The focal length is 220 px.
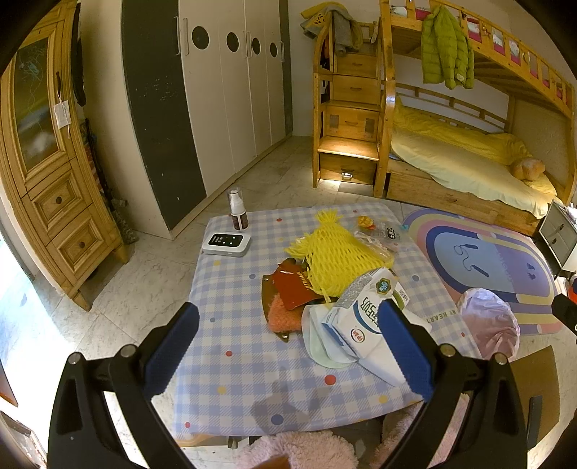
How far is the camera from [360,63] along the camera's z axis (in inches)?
61.39

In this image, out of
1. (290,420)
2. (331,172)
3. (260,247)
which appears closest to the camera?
(290,420)

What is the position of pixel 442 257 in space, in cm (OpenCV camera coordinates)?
(80.7, 6.7, 96.1)

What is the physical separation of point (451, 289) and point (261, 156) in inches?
73.32

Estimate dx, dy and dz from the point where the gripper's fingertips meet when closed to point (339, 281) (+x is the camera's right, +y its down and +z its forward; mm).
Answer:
(69, 15, 157)

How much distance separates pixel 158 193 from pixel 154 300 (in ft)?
1.735

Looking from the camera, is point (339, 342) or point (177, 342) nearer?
point (177, 342)

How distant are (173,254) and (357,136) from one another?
4.931 ft

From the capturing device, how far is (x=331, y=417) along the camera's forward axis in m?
0.205

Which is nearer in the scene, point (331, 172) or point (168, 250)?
point (168, 250)

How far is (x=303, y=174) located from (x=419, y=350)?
1756 mm

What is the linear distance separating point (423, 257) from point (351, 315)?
28.1 cm

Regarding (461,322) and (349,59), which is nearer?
(461,322)

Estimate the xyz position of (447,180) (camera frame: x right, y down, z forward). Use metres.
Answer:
(1.017, -0.406, 1.107)

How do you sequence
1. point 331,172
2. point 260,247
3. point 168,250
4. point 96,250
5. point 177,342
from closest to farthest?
point 177,342
point 260,247
point 96,250
point 168,250
point 331,172

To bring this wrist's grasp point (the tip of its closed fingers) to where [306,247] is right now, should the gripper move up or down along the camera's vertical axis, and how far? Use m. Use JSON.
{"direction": "up", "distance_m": 0.029}

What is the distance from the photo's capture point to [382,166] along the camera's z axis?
4.138 ft

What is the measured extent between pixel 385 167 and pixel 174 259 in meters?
1.348

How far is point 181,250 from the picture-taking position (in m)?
1.089

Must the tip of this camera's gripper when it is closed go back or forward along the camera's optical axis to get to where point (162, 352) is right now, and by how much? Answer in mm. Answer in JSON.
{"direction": "back", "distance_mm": 62}

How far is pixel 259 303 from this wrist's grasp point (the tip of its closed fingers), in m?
0.227

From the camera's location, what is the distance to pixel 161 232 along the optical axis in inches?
45.21

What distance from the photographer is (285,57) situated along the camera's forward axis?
72.74 inches

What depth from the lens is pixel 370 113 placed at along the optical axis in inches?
53.23

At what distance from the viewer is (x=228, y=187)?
1592 mm

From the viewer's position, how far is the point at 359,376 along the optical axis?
244 millimetres

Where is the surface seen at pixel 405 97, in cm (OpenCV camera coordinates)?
(135.4, -168.6, 188.6)
